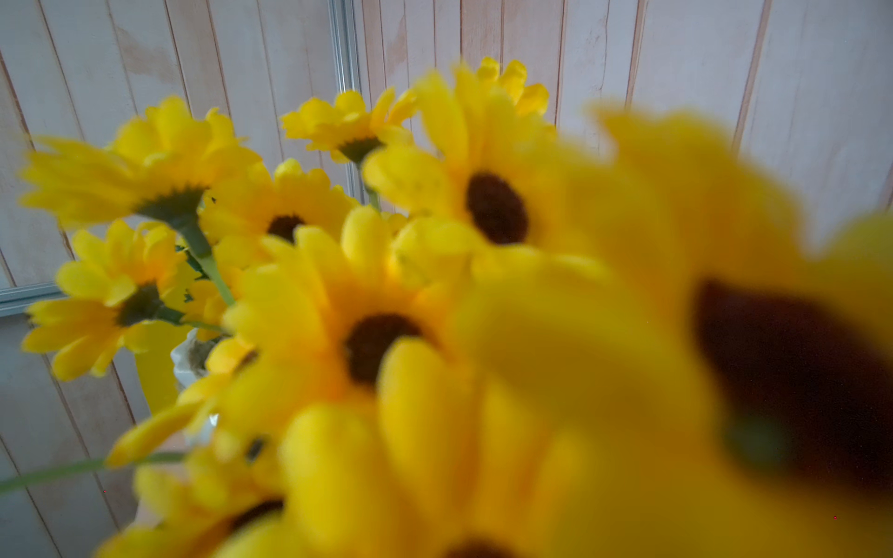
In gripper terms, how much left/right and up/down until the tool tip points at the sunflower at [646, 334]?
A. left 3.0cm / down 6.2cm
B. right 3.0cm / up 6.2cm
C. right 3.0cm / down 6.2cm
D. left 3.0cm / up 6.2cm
B
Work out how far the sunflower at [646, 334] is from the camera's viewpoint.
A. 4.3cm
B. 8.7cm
A
